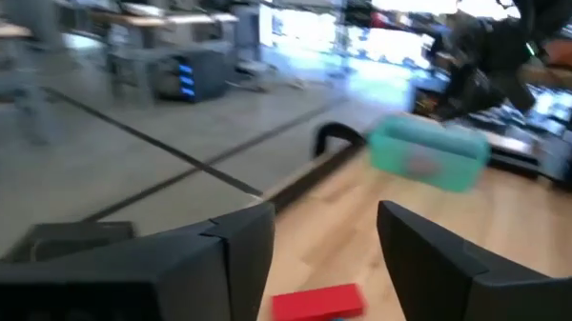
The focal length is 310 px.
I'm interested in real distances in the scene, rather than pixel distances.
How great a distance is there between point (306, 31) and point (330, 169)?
14.897ft

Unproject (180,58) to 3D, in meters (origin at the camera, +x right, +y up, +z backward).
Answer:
(-1.146, 1.114, -3.407)

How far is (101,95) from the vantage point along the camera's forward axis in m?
3.730

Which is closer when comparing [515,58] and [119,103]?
[515,58]

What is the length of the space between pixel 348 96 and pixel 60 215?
10.785 feet

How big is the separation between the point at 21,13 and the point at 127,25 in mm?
1686

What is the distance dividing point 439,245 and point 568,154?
0.637 meters

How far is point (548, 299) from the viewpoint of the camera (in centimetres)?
4.0

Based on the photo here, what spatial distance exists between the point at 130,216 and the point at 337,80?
11.851 feet

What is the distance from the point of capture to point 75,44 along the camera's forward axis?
417.1cm

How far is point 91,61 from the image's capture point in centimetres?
435.2

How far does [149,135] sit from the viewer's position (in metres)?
2.792

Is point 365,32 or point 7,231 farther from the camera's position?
point 365,32

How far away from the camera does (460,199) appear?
1.577ft

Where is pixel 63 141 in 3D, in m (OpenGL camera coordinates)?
(-1.874, 0.161, -2.646)

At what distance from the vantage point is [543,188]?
0.515 meters

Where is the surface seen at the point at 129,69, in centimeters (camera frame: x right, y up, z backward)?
(-178.5, 104.4, -357.0)

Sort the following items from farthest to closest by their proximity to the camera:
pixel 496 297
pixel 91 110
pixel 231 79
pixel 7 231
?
pixel 231 79 → pixel 91 110 → pixel 7 231 → pixel 496 297

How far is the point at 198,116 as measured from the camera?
3.237 m

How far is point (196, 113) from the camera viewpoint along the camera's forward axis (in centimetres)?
329.1

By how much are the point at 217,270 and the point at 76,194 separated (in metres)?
2.322

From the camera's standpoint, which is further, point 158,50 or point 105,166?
point 158,50

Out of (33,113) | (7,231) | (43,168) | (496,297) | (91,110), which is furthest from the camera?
(91,110)
